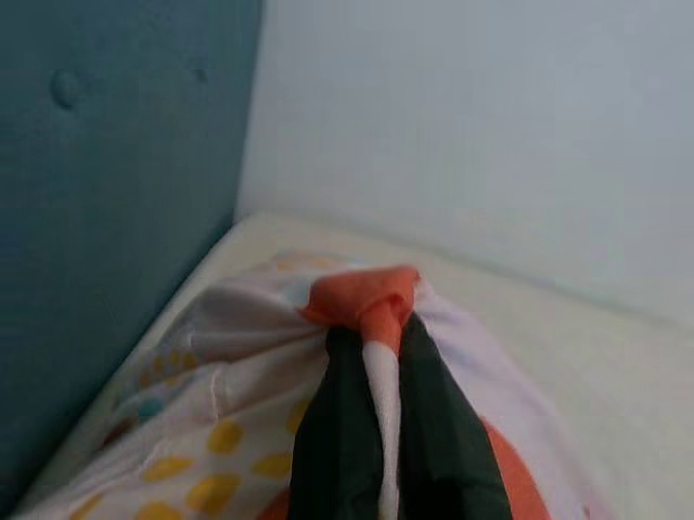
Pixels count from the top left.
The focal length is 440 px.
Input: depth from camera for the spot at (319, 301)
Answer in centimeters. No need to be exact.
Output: Roughly 11 centimeters.
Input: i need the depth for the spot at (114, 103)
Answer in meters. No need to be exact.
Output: Roughly 0.29 meters.
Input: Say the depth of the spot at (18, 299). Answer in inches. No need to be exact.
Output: Roughly 9 inches.
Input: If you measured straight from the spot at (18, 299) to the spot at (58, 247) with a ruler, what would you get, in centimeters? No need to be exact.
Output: Roughly 4 centimeters.
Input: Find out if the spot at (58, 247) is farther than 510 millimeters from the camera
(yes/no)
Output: No.
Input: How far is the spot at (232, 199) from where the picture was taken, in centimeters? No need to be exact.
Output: Roughly 71 centimeters.
